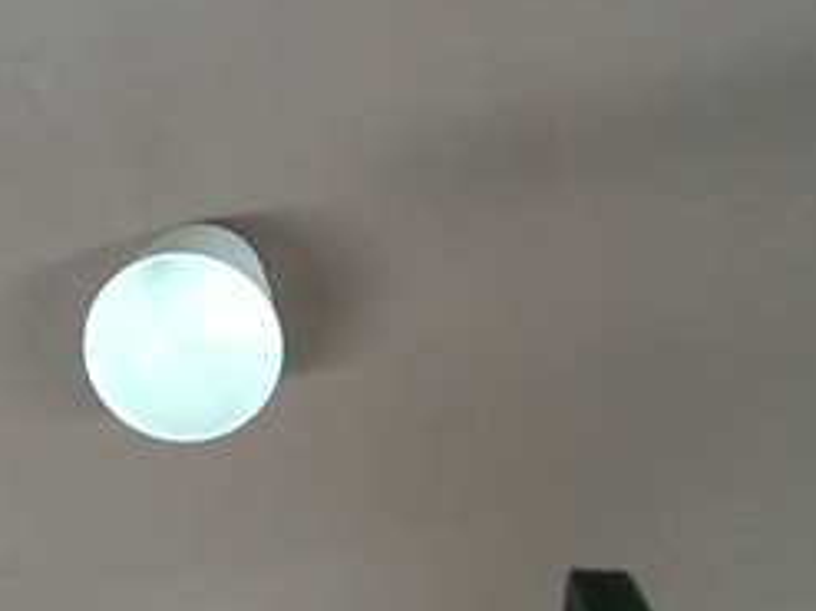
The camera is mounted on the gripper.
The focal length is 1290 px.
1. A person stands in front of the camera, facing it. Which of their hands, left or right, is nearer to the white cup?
right
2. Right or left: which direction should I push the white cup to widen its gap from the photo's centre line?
left
